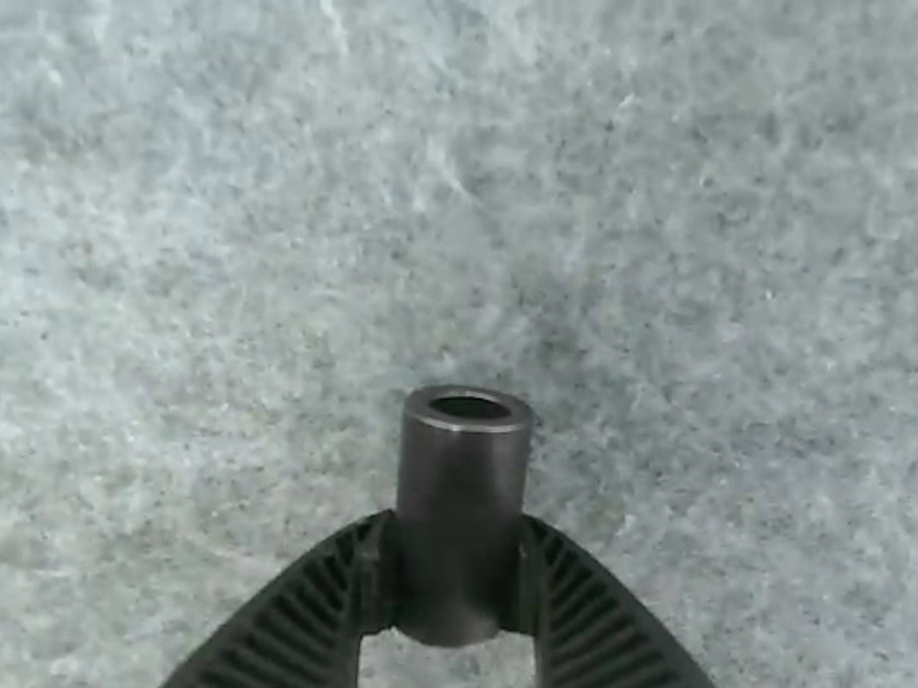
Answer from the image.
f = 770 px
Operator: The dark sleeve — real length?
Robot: I'd say 0.040 m.
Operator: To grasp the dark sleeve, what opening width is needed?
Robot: It measures about 0.020 m.
